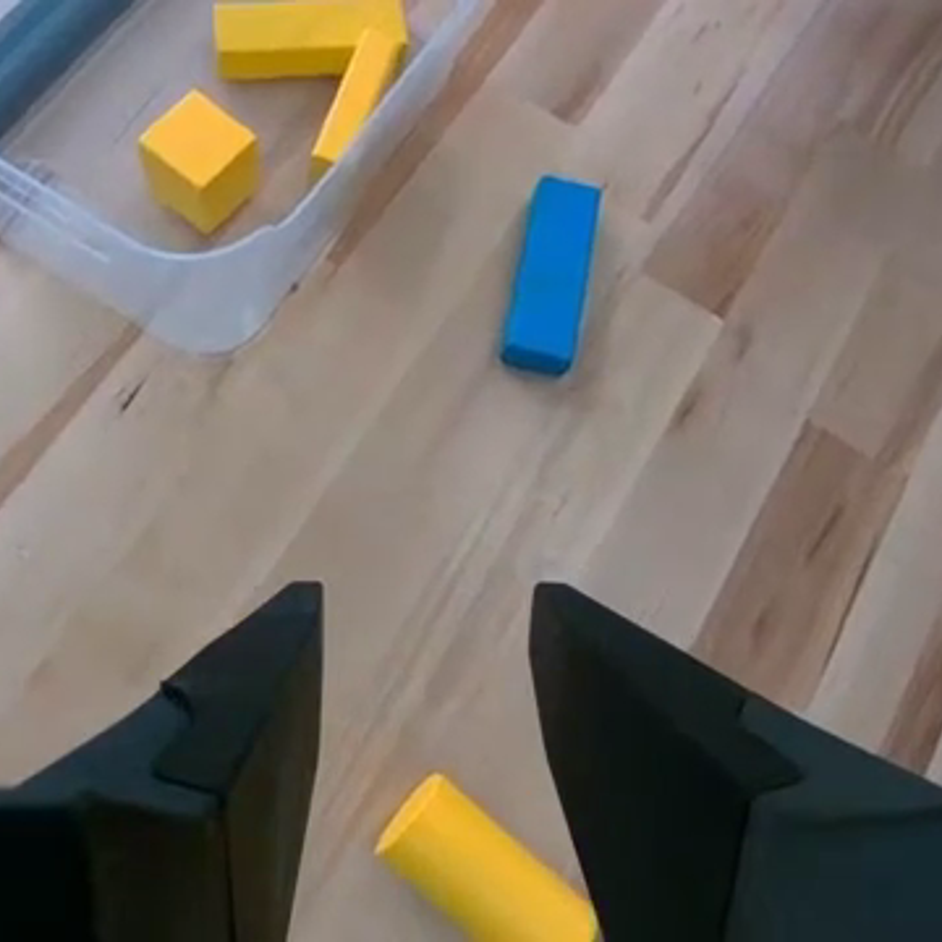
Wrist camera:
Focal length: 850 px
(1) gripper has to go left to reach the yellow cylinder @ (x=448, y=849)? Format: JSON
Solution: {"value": false}
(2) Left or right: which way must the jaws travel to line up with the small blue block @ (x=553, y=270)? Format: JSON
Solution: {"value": "right"}
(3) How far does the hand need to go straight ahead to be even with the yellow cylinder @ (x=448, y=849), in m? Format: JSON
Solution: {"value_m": 0.092}
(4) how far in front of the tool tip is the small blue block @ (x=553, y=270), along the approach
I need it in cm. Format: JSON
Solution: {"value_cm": 22.1}
